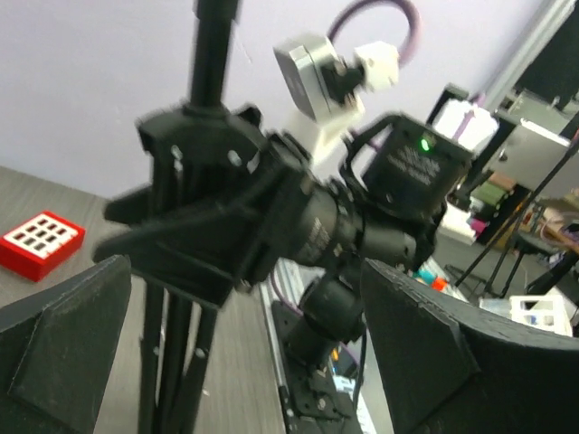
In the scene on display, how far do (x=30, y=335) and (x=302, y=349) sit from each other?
485mm

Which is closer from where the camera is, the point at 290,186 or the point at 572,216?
the point at 290,186

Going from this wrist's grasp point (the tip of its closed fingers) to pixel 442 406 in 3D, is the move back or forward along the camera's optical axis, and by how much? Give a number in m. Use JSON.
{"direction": "back", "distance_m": 0.058}

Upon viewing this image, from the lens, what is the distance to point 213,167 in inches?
8.28

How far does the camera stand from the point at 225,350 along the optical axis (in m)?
0.504

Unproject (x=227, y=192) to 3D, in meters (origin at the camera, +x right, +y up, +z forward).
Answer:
(-0.034, 0.014, 0.213)

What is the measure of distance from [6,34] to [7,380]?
2.146 ft

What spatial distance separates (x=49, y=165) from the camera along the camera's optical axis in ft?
2.077

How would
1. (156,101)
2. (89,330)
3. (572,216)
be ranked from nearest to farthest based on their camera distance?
1. (89,330)
2. (156,101)
3. (572,216)

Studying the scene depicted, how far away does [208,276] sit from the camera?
0.223m

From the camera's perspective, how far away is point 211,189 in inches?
8.60

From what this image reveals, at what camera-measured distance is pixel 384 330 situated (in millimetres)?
125

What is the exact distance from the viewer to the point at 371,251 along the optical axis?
271 millimetres

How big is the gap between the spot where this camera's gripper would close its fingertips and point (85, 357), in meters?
0.063

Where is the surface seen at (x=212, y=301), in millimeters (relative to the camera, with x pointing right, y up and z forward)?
(-46, -50, 228)

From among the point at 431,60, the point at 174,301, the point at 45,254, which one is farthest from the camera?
the point at 431,60

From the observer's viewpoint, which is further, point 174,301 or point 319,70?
point 174,301

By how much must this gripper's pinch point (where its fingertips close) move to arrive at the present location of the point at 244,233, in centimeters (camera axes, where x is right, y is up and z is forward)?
(-0.8, 1.0, 6.7)

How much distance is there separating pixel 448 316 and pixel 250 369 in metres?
0.451

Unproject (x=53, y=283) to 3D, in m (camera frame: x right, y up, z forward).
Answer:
(-0.292, -0.083, 0.455)

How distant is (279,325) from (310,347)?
2.90 inches

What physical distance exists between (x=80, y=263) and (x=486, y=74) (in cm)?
74.0

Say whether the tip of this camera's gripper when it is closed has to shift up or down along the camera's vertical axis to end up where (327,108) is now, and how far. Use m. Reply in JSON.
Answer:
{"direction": "up", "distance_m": 0.079}

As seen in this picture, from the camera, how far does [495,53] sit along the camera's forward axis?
0.709 m

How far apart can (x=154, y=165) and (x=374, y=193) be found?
143mm

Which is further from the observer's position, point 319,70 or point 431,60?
point 431,60

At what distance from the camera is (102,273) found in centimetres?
11.8
